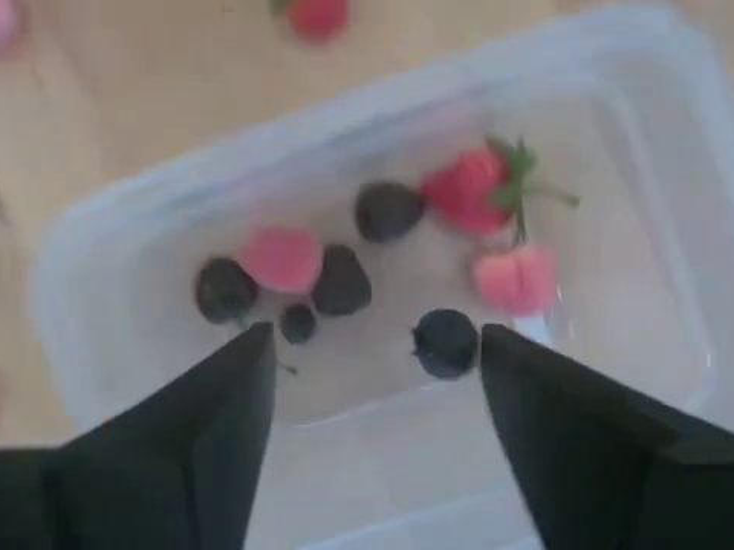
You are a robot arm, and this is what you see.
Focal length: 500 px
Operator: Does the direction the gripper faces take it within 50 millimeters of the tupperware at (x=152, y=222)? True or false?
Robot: false
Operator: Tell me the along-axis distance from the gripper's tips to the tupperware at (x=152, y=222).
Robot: 101 millimeters
